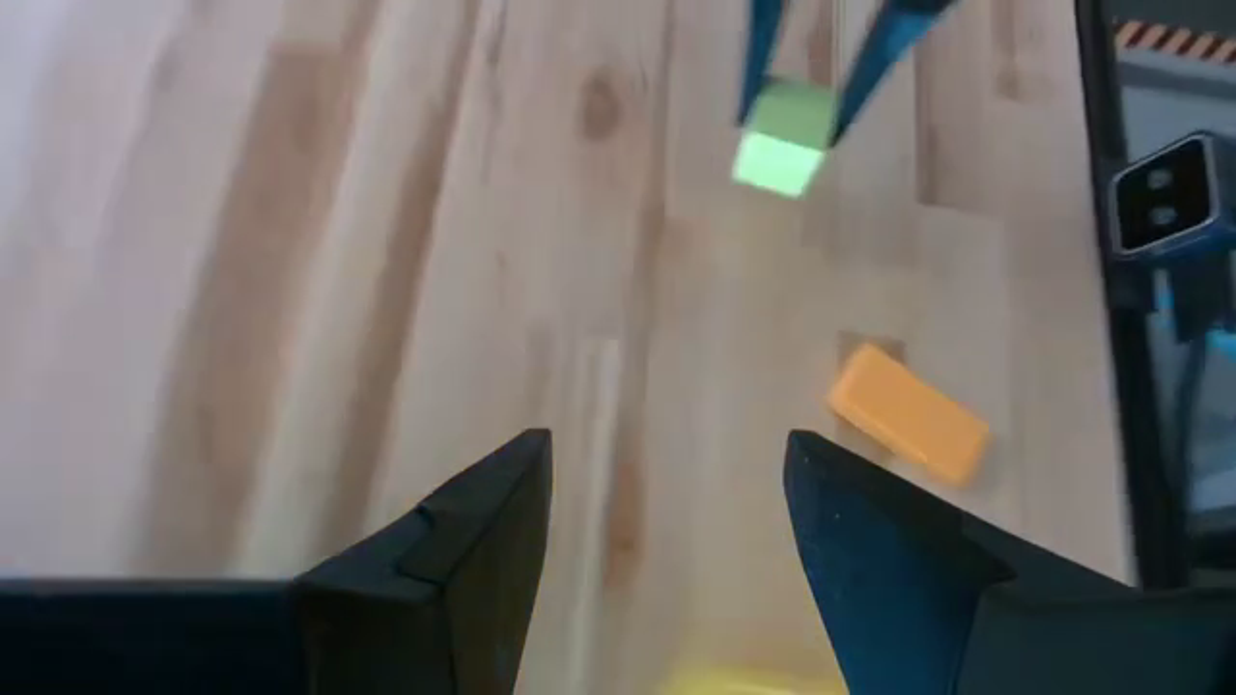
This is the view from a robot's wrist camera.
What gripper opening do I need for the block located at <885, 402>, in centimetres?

3.1

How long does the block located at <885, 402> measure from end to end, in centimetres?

6.7

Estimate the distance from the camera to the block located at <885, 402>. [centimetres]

25.9

